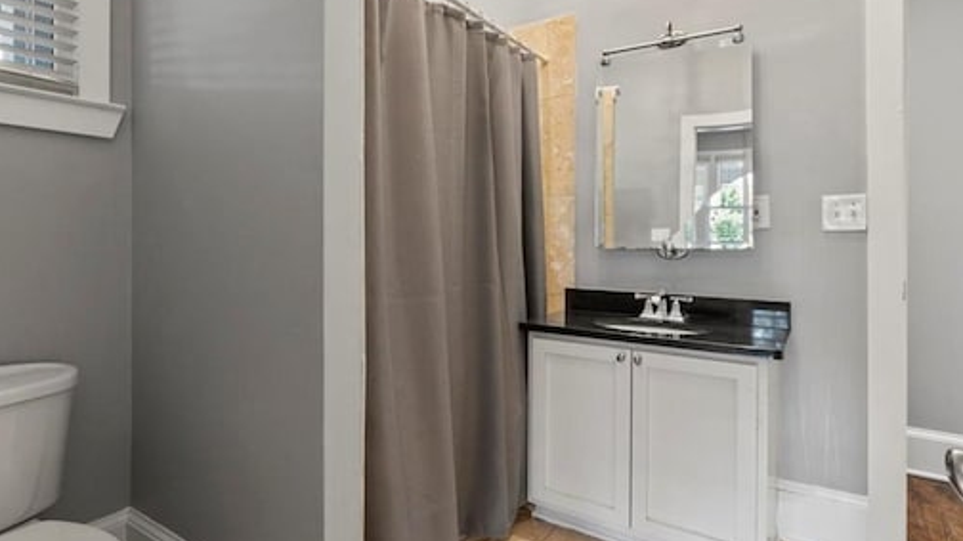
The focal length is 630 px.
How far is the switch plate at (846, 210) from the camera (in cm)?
206.8
